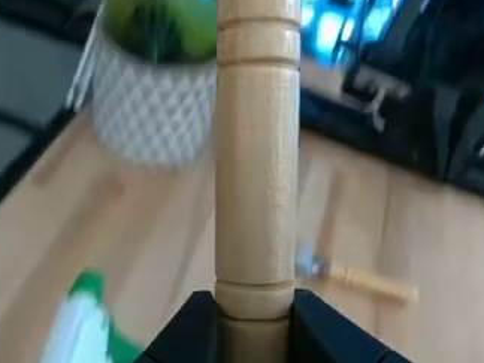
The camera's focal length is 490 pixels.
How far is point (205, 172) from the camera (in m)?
0.531
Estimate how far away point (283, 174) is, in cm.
9.2
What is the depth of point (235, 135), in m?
0.091
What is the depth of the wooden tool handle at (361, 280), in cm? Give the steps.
Real size ~ 9.2 cm
Opposite edges: (330, 269), (417, 300)
Size in the image = sqrt((417 - 330)**2 + (300 - 269)**2) = 92 px
Depth = focal length * real size / size in the image = 490 * 9.2 / 92 = 49.0 cm
